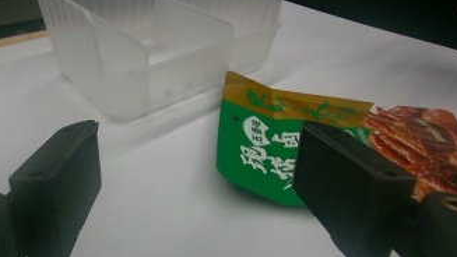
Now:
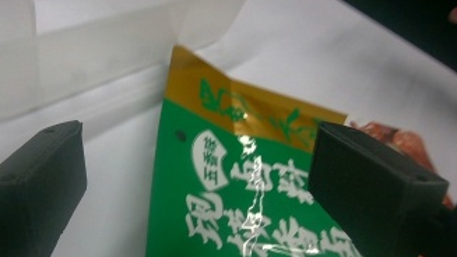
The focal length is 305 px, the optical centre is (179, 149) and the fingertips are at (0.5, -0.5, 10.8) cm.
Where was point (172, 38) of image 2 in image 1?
[225, 67]
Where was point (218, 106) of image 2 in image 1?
[262, 104]
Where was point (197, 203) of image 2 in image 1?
[248, 150]
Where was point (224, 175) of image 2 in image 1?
[267, 139]
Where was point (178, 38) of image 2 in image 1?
[228, 67]
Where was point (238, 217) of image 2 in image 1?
[278, 161]
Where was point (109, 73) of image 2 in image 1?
[187, 92]
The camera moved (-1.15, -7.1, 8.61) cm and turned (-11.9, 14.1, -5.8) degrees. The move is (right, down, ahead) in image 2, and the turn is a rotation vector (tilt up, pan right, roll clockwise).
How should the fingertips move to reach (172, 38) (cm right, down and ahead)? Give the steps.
Match in image 1: (225, 67)
Lens distortion: small
Corrected for the turn = (225, 67) rotated by (11.9, -14.1, 5.8) degrees = (162, -3)
Parallax in y = -3 - 38 = -41 px
Pixels from centre = -3 - 149 = -152 px
Depth = (focal length · move down - pixels from centre · move ahead) / parallax = (305 · (-7.1) - (-152) · 8.61) / (-41) = (-2165.5 - (-1308.72)) / (-41) = -856.78 / (-41) = 20.9 cm
Right of the camera = (x - centre x) · depth / focal length = (172 - 179) · 20.9 / 305 = -0.5 cm
Down from the camera = (y - centre y) · depth / focal length = (38 - 149) · 20.9 / 305 = -7.6 cm
Offset = (right, down, depth) - fingertips = (-0.5, -7.6, 20.9) - (0.5, -0.5, 10.8) = (-1.0, -7.1, 10.1) cm
Between the fingers? no
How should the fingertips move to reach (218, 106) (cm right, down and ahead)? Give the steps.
Match in image 1: (262, 104)
Lens distortion: small
Corrected for the turn = (262, 104) rotated by (11.9, -14.1, 5.8) degrees = (194, 44)
Parallax in y = 44 - 106 = -62 px
Pixels from centre = 44 - 149 = -105 px
Depth = (focal length · move down - pixels from centre · move ahead) / parallax = (305 · (-7.1) - (-105) · 8.61) / (-62) = (-2165.5 - (-904.05)) / (-62) = -1261.45 / (-62) = 20.3 cm
Right of the camera = (x - centre x) · depth / focal length = (218 - 179) · 20.3 / 305 = 2.6 cm
Down from the camera = (y - centre y) · depth / focal length = (106 - 149) · 20.3 / 305 = -2.9 cm
Offset = (right, down, depth) - fingertips = (2.6, -2.9, 20.3) - (0.5, -0.5, 10.8) = (2.1, -2.4, 9.5) cm
Between the fingers? no
